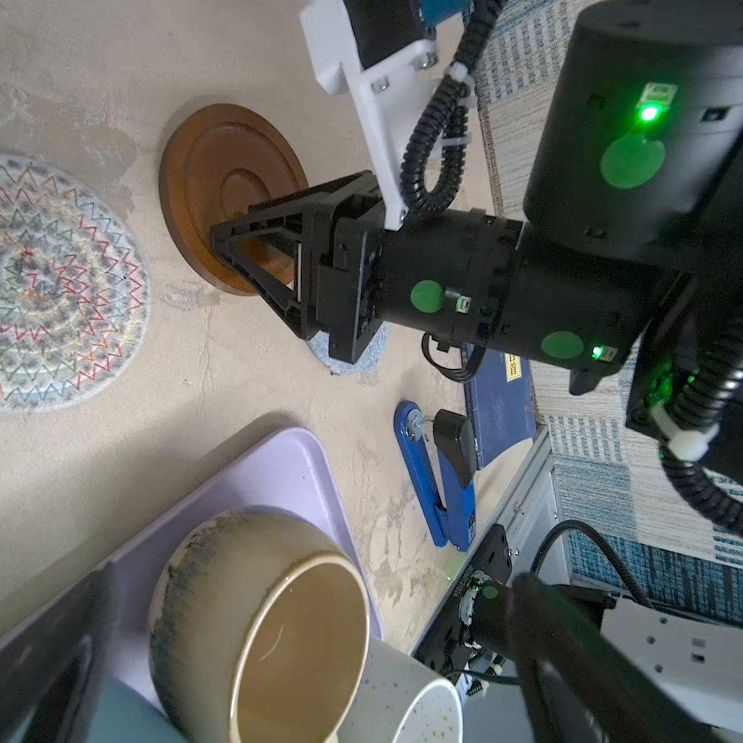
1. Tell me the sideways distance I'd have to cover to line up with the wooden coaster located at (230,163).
5.1 centimeters left
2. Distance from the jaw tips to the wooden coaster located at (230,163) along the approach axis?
20.7 centimeters
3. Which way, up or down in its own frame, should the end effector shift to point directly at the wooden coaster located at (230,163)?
Up
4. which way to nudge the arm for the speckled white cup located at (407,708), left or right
Right
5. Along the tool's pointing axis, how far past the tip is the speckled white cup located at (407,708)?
5.6 centimeters
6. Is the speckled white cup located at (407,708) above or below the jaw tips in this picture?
Below
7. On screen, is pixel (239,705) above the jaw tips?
No
